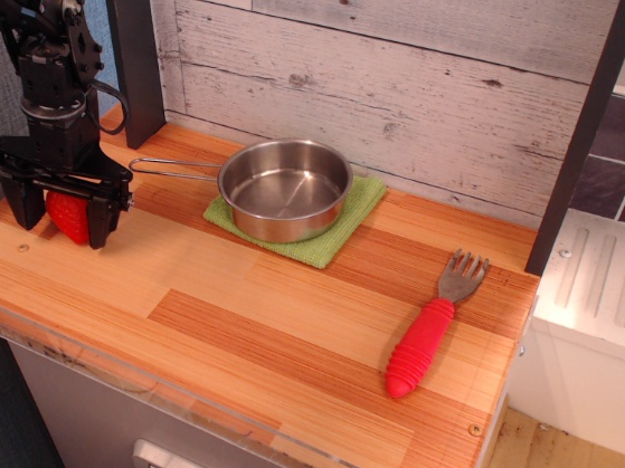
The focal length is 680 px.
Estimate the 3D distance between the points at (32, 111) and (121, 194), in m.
0.080
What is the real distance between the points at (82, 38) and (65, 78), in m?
0.026
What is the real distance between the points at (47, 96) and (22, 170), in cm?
7.9
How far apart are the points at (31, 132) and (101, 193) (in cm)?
5.9
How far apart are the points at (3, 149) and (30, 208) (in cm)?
5.2
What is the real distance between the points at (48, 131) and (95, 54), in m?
0.057
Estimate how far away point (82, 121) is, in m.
0.448
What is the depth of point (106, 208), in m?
0.465
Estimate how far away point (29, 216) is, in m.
0.498
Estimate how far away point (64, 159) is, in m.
0.446
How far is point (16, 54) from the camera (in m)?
0.410
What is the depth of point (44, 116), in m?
0.416
